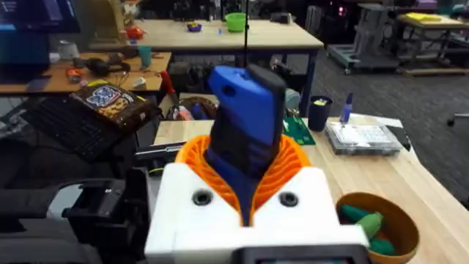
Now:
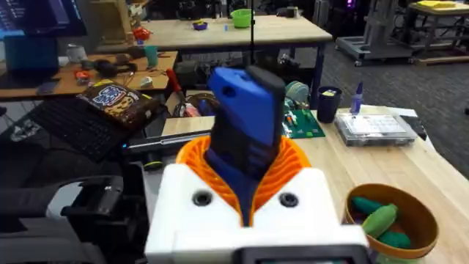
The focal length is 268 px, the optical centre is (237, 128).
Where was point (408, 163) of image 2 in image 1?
[393, 173]
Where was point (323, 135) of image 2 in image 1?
[313, 143]
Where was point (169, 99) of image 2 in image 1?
[163, 101]
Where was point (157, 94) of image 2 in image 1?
[149, 96]
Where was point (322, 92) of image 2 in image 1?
[313, 100]
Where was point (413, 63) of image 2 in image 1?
[400, 73]
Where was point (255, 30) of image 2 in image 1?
[249, 34]
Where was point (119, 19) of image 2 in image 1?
[113, 17]
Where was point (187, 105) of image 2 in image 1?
[180, 108]
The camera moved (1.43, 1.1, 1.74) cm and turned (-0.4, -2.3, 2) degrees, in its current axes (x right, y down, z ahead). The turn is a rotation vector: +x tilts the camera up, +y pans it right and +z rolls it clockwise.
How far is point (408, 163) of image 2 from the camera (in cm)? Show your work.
Match in image 1: (393, 173)
Lens distortion: small
Without the rotation = (393, 173) rotated by (0.4, 2.3, -2) degrees = (409, 166)
Shift in y = 166 - 163 = 3 px, too small to triangulate
Depth by eye: about 70.0 cm
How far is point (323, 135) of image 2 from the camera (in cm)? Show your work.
Match in image 1: (313, 143)
Lens distortion: small
Without the rotation = (313, 143) rotated by (0.4, 2.3, -2) degrees = (325, 138)
Shift in y = 138 - 135 = 3 px, too small to triangulate
Depth by eye: about 81.7 cm
